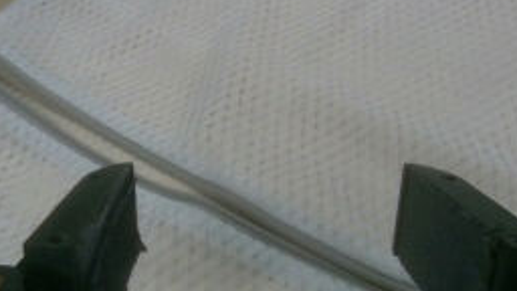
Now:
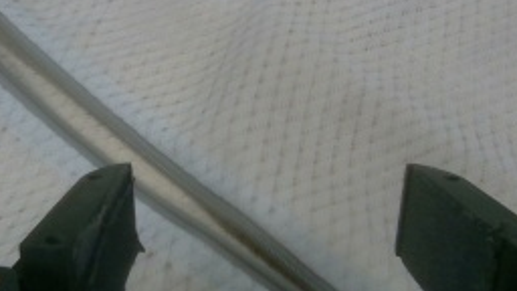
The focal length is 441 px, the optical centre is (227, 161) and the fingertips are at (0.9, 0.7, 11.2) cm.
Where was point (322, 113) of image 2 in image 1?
[276, 113]
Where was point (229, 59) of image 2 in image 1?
[203, 86]
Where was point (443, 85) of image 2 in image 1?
[367, 81]
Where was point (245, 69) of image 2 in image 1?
[216, 90]
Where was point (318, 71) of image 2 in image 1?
[270, 84]
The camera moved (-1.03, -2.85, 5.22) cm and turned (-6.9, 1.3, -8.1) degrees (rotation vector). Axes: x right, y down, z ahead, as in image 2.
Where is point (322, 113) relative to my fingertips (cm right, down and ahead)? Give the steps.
In image 1: (276, 113)
Lens distortion: small
Without the rotation = (276, 113) rotated by (6.9, -1.3, 8.1) degrees = (277, 66)
Disparity in y = 66 - 113 = -47 px
Pixels from centre = 66 - 161 = -95 px
Depth = (focal length × move down - pixels from centre × move ahead) / disparity = (441 × (-2.85) - (-95) × 5.22) / (-47) = (-1256.85 - (-495.9)) / (-47) = -760.95 / (-47) = 16.2 cm
Right of the camera = (x - centre x) × depth / focal length = (322 - 227) × 16.2 / 441 = 3.5 cm
Down from the camera = (y - centre y) × depth / focal length = (113 - 161) × 16.2 / 441 = -1.8 cm
From the fingertips = (right, down, depth) - fingertips = (3.5, -1.8, 16.2) - (0.9, 0.7, 11.2) = (2.6, -2.5, 5.0) cm
Is that point where the fingertips would close? no
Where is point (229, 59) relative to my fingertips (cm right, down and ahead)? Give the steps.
In image 1: (203, 86)
Lens distortion: small
Without the rotation = (203, 86) rotated by (6.9, -1.3, 8.1) degrees = (207, 27)
Disparity in y = 27 - 59 = -32 px
Pixels from centre = 27 - 161 = -134 px
Depth = (focal length × move down - pixels from centre × move ahead) / disparity = (441 × (-2.85) - (-134) × 5.22) / (-32) = (-1256.85 - (-699.48)) / (-32) = -557.37 / (-32) = 17.4 cm
Right of the camera = (x - centre x) × depth / focal length = (229 - 227) × 17.4 / 441 = 0.1 cm
Down from the camera = (y - centre y) × depth / focal length = (59 - 161) × 17.4 / 441 = -4.0 cm
From the fingertips = (right, down, depth) - fingertips = (0.1, -4.0, 17.4) - (0.9, 0.7, 11.2) = (-0.8, -4.7, 6.2) cm
Is that point where the fingertips would close? no
